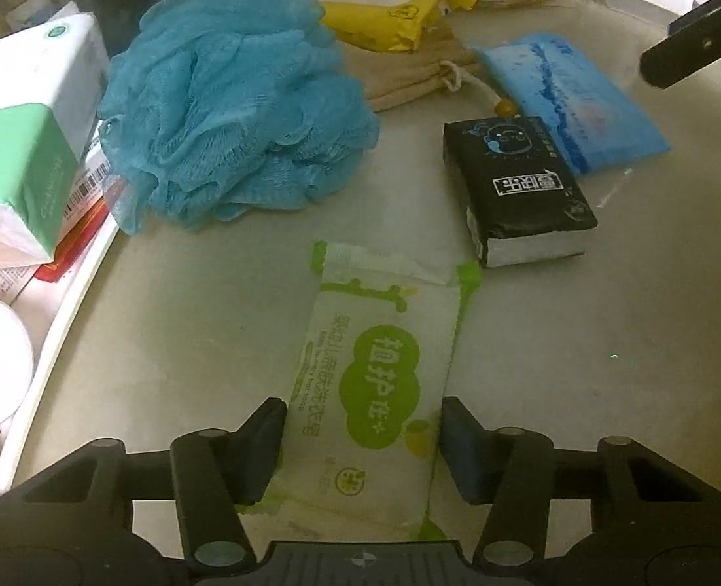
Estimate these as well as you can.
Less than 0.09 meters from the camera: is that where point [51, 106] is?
No
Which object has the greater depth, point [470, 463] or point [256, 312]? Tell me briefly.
Of point [470, 463] and point [256, 312], the one sitting further away is point [256, 312].
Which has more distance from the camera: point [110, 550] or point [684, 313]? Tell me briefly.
Of the pair point [684, 313] and point [110, 550], the one farther out is point [684, 313].
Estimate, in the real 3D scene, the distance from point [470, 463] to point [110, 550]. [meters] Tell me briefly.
A straight line from point [470, 463] to point [110, 550] would be 0.081 meters long.
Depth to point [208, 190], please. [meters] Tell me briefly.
From where the picture was taken, point [208, 190] is about 0.179 meters away.
